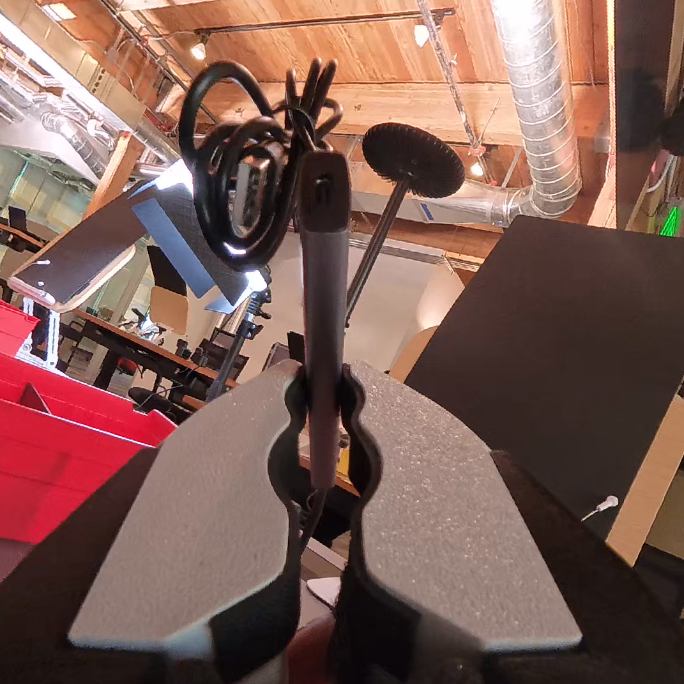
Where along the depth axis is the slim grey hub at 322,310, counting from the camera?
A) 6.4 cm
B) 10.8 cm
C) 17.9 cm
B) 10.8 cm
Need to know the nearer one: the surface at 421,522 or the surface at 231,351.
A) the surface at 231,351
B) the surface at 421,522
B) the surface at 421,522
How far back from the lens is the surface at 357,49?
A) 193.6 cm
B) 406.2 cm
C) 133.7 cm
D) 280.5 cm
B) 406.2 cm
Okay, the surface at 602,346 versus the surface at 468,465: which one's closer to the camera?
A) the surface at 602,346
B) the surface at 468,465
B) the surface at 468,465
